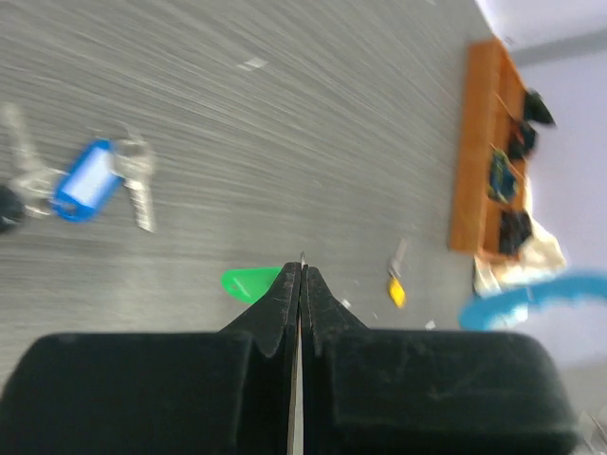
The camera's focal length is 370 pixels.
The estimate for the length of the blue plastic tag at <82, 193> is 1.7 inches.
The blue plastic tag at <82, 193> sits 7.5 inches from the camera.
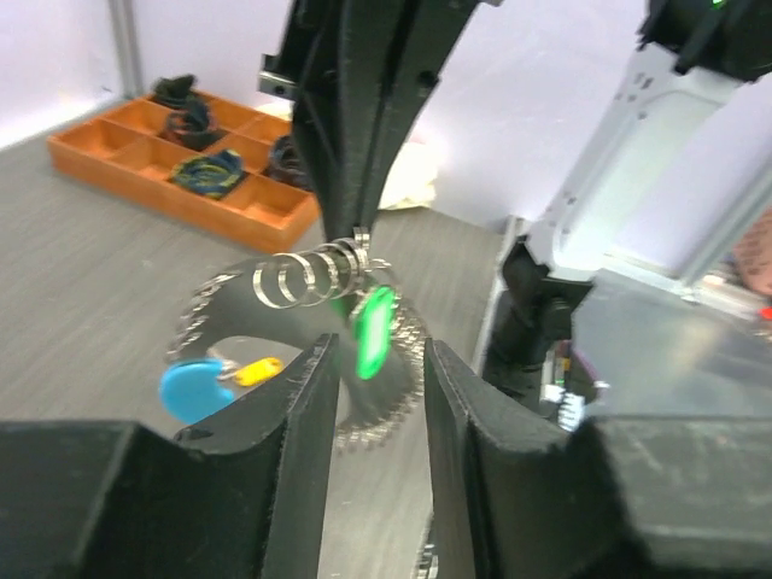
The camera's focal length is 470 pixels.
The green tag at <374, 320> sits 7.8 inches from the camera.
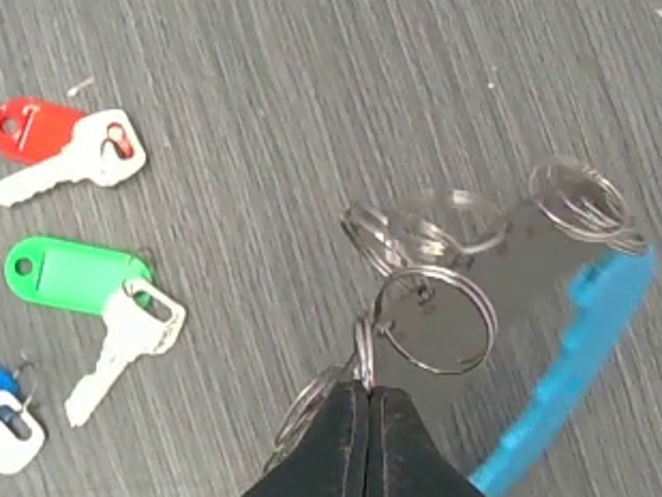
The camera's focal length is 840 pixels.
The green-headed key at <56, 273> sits 11.1 inches from the camera.
